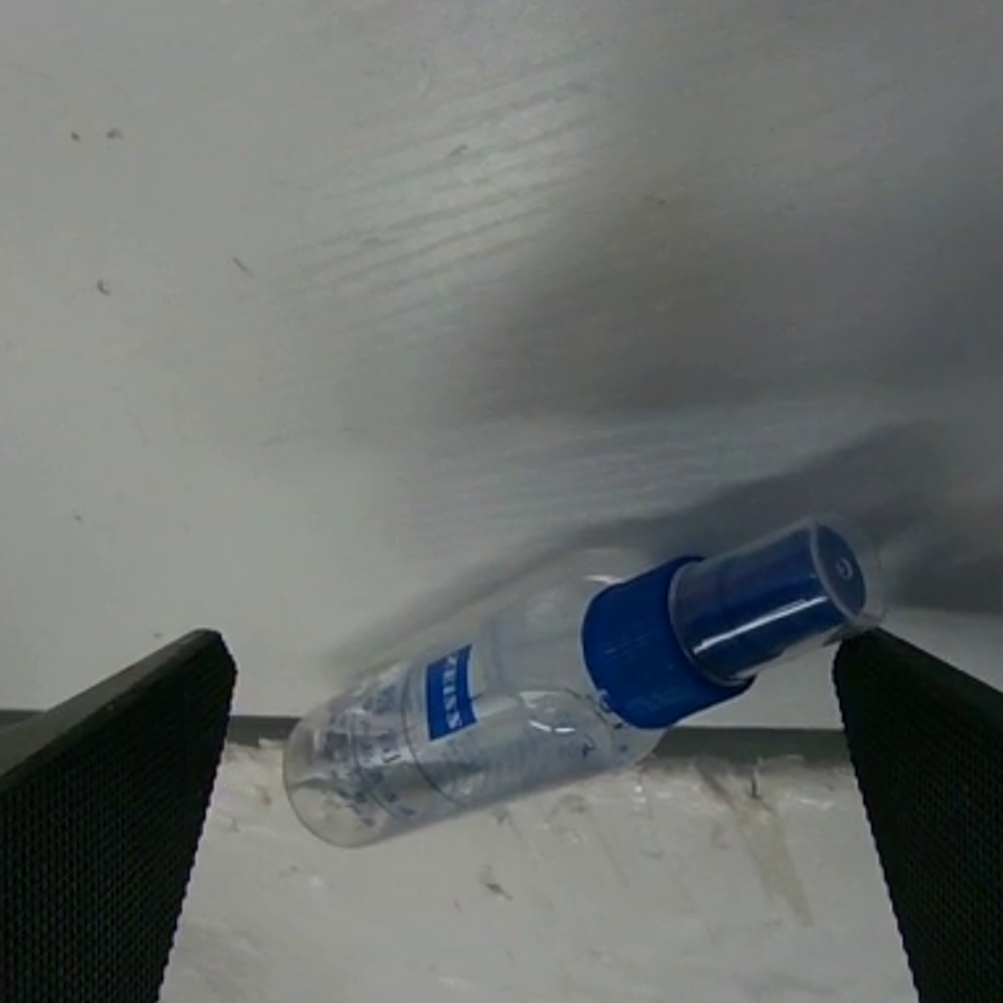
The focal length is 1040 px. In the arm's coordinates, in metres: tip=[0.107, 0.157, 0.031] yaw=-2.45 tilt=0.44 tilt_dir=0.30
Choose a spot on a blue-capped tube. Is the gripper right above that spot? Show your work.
Blue-capped tube: pixel (550, 690)
Where the gripper would land: (600, 521)
Offset right in the picture ≈ 0.001 m
Offset up in the picture ≈ -0.014 m
Picture right, in the arm's axes = (cos(yaw), sin(yaw)) = (cos(-2.45), sin(-2.45)) = (-0.770, -0.638)
Picture up, in the arm's axes = (-sin(yaw), cos(yaw)) = (0.638, -0.770)
Move = offset right · picture right + offset up · picture up = 0.001 · (-0.770, -0.638) + (-0.014) · (0.638, -0.770) = (-0.010, 0.010) m
Target = tip + move = (0.107, 0.157) + (-0.010, 0.010) = (0.097, 0.167) m
Length of the move = √((-0.010)² + 0.010²) = 0.014 m
Lined up (within 0.02 m)? 0.014 < 0.02, so yes
